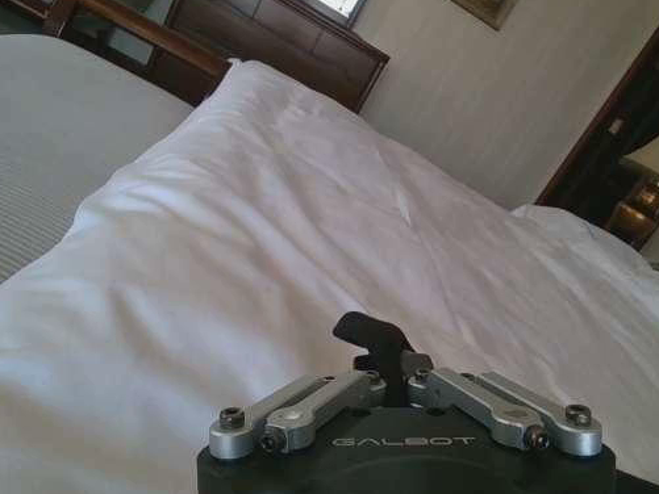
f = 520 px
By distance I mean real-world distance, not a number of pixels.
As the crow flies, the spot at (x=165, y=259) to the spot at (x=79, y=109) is 81.1 centimetres.
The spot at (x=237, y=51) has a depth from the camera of 292.5 centimetres.
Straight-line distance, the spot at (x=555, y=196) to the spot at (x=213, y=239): 381.5 centimetres.
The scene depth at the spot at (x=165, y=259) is 30.5 centimetres.
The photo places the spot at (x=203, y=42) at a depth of 289.6 centimetres.
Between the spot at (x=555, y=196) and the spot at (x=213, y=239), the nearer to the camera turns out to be the spot at (x=213, y=239).
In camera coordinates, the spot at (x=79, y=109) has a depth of 98.0 centimetres.
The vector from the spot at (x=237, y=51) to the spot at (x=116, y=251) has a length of 287.4 centimetres.
